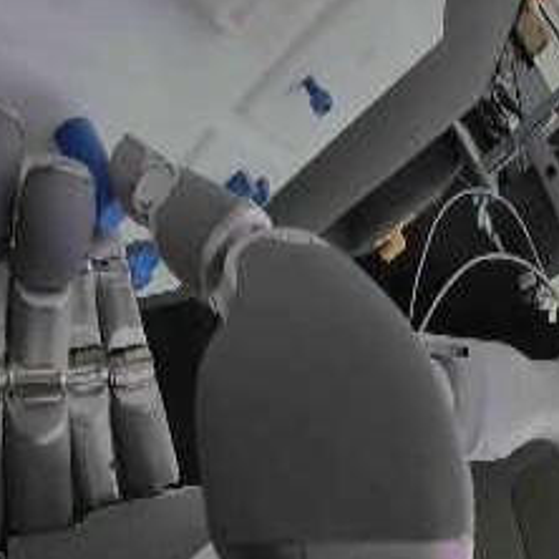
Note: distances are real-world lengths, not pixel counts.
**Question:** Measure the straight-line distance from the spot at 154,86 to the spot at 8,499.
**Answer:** 0.143 m.

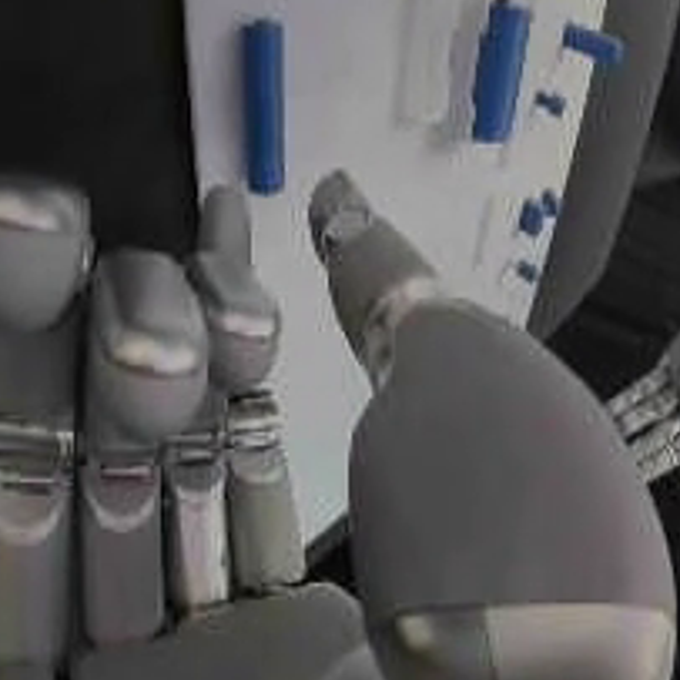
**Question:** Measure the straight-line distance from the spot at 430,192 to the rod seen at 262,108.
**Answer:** 0.134 m.

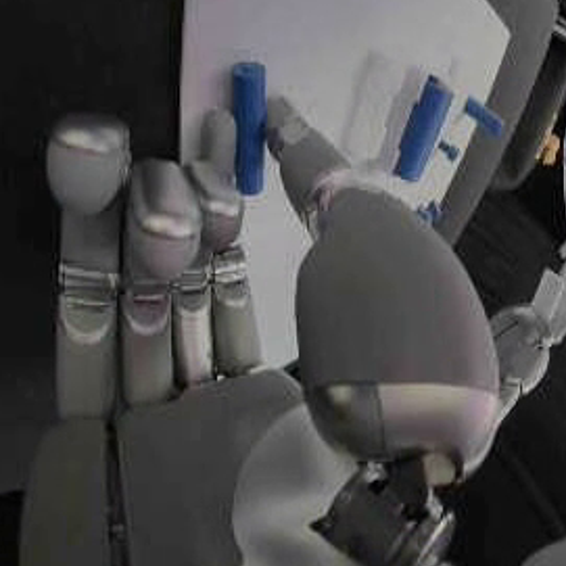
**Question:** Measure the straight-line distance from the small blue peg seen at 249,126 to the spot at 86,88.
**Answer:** 0.068 m.

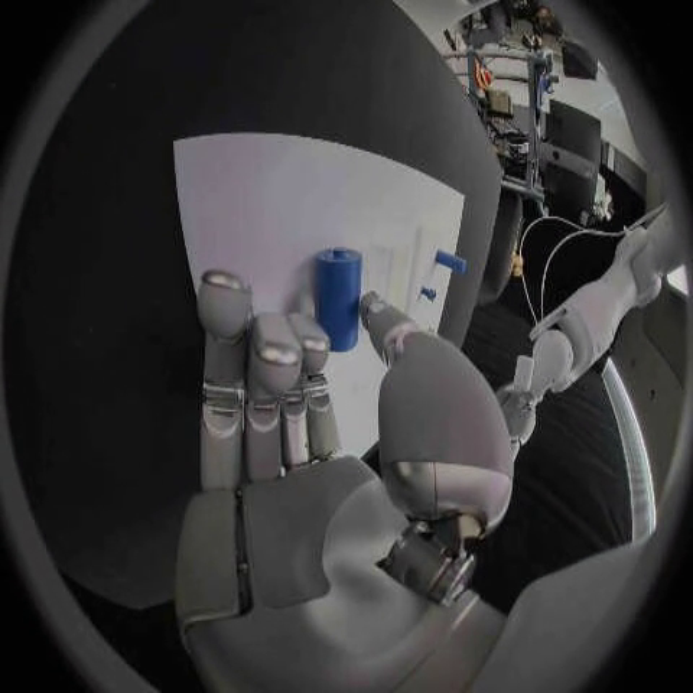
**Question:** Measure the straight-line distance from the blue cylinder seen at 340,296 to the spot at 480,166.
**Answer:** 0.418 m.

